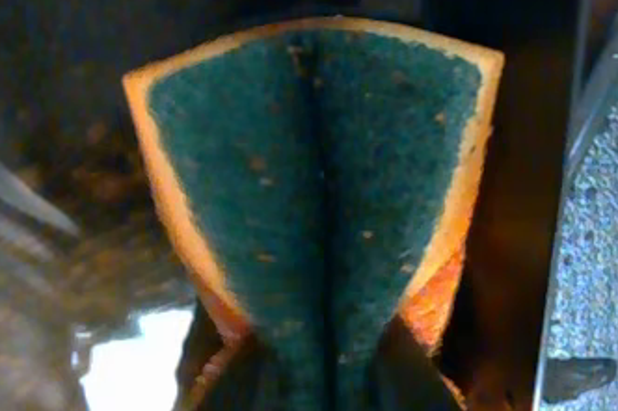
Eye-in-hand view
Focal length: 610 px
> Which one, up or down in the camera frame, makes the tool point straight at the sponge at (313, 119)?
up
